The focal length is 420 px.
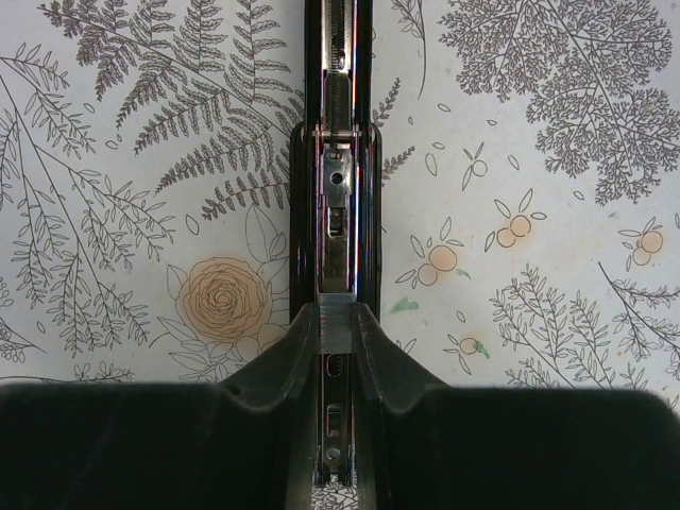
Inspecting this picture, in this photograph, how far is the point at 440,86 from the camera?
172mm

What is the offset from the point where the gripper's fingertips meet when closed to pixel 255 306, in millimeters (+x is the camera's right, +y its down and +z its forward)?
(-36, 2, 37)

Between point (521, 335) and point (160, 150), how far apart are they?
0.178 metres

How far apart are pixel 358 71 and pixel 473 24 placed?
0.061 m

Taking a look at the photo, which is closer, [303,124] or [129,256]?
[303,124]

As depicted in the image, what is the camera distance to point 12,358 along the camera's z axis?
188 millimetres

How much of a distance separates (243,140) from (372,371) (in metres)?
0.123

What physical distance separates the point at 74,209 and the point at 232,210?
6.7cm

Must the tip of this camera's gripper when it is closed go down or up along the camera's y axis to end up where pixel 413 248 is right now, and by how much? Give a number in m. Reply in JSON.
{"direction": "up", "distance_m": 0.024}

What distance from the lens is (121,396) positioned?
34 millimetres

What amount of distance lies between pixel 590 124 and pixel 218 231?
0.542 feet

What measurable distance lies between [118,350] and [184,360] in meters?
0.030

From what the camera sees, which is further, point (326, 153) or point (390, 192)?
point (390, 192)

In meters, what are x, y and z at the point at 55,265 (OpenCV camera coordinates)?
(-0.125, 0.002, 0.181)

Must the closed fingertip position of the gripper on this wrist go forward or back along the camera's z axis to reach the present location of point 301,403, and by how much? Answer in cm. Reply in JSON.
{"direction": "back", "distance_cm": 7.3}

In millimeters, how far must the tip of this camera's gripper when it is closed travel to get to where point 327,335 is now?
11

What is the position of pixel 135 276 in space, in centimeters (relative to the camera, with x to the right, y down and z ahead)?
(-9.0, 0.8, 18.2)

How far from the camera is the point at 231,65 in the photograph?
0.169 meters

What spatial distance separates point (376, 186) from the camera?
0.537ft

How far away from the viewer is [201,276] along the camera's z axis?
0.601ft

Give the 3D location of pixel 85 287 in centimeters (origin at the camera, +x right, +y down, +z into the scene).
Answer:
(-11.3, 1.2, 18.3)

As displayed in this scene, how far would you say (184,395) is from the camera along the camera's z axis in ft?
0.110

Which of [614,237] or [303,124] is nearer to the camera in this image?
[303,124]

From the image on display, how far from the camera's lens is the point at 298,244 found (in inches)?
6.54

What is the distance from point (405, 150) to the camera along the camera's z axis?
0.176m
